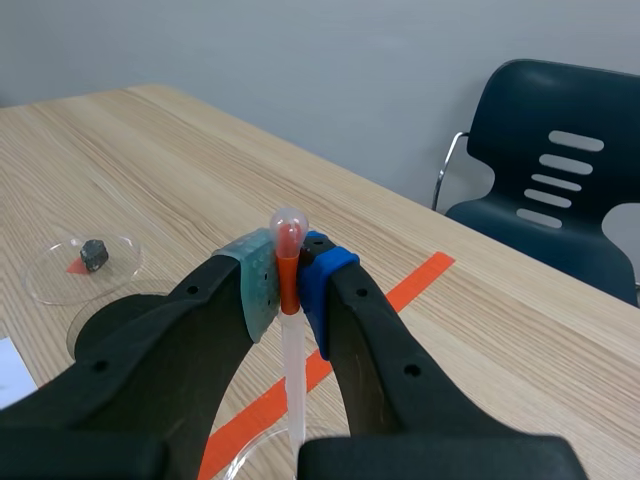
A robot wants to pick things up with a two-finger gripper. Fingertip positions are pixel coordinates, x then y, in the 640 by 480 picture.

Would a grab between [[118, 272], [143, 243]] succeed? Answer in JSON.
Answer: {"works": false, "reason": "misses"}

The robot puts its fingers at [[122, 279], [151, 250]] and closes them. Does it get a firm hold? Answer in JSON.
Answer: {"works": false, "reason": "misses"}

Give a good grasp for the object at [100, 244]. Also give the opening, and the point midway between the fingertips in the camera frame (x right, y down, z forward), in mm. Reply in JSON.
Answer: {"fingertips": [[70, 270], [122, 254]], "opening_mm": 41, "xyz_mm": [-200, 21, 338]}

